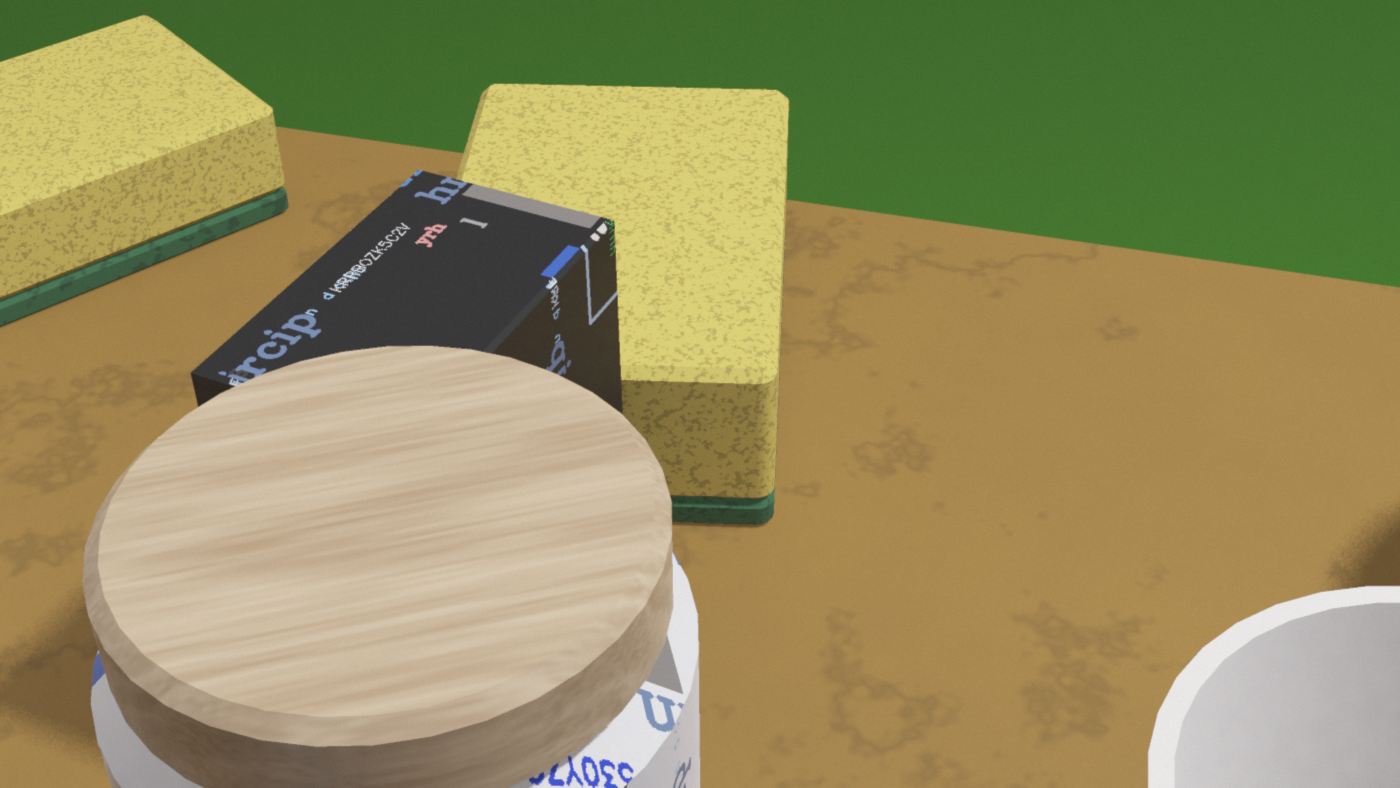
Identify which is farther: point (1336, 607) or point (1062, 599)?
point (1062, 599)

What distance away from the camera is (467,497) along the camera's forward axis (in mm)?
205

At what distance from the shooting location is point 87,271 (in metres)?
0.426

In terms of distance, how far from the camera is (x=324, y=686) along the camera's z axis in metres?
0.183

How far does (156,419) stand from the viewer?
1.287 ft

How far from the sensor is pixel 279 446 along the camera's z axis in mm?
212

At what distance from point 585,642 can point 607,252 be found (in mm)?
125

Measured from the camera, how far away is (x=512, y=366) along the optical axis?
0.734 ft

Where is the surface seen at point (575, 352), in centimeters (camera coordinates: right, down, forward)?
(-2.0, -0.7, 30.3)

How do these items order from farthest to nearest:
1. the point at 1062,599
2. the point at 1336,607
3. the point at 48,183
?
the point at 48,183 → the point at 1062,599 → the point at 1336,607

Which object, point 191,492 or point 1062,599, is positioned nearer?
point 191,492

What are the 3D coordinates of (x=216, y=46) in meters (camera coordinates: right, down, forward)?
(-0.563, -0.405, 2.176)

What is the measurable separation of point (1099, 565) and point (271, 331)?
165 mm

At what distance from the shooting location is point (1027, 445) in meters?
0.383

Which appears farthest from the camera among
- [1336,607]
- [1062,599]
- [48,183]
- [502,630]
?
[48,183]

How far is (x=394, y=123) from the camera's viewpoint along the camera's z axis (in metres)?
2.033

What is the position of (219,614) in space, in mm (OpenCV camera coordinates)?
(-49, 23, 191)

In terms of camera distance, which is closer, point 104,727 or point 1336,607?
point 104,727

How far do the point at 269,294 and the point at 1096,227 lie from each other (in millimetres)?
1524

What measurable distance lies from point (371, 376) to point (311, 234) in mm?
234

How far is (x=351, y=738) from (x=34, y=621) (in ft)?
0.619

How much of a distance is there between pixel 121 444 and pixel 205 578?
0.664 ft

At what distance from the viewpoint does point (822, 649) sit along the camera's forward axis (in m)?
0.339
